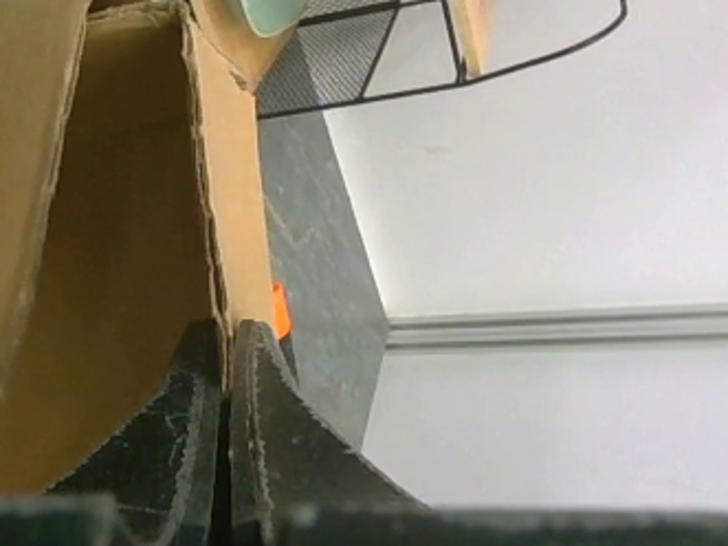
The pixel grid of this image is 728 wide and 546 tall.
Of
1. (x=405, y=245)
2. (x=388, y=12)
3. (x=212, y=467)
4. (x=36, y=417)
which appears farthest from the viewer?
(x=405, y=245)

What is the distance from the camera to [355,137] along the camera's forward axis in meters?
0.797

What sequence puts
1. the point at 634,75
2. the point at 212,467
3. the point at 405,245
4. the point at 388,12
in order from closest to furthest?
the point at 212,467 → the point at 388,12 → the point at 634,75 → the point at 405,245

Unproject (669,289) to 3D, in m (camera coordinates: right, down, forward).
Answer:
(0.281, 0.014, 0.852)

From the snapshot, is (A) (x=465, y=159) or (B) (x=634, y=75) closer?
(B) (x=634, y=75)

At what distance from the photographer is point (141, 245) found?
0.163m

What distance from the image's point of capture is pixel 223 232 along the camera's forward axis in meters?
0.132

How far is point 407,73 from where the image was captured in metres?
0.750

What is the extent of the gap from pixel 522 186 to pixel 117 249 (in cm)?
67.2

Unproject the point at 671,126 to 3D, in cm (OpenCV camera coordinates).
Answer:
(25.0, -12.2, 74.2)

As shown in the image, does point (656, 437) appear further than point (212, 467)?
Yes

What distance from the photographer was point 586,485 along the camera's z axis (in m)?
0.758

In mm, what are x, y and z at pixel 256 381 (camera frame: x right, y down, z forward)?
(-14, 14, 110)

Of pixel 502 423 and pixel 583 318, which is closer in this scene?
pixel 502 423

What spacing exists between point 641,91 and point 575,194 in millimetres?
113

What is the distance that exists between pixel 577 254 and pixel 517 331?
102 millimetres

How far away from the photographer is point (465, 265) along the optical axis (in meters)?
0.878

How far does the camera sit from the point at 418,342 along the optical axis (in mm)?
923

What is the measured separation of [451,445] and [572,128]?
0.303 metres

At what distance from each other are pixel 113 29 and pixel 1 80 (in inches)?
1.08

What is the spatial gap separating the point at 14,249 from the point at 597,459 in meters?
0.738

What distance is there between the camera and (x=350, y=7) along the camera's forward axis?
2.155 ft

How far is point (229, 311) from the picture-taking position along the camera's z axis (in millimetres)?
129
